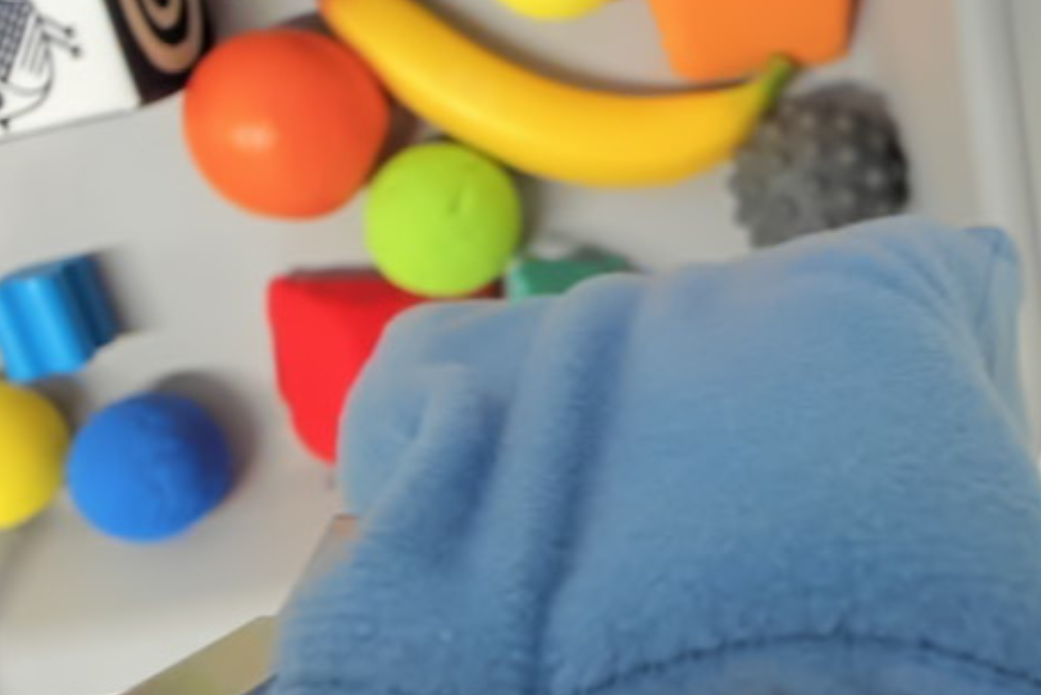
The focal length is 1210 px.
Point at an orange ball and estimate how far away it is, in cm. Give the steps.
Pixel: (288, 112)
Edges: (287, 30), (287, 217)
Apparent size = 217 - 30 = 187 px
Actual size ≈ 6.6 cm
Depth = focal length * actual size / apparent size = 1210 * 6.6 / 187 = 42.7 cm
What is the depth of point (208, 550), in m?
0.53
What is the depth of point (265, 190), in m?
0.42
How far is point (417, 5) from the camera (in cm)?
45.1
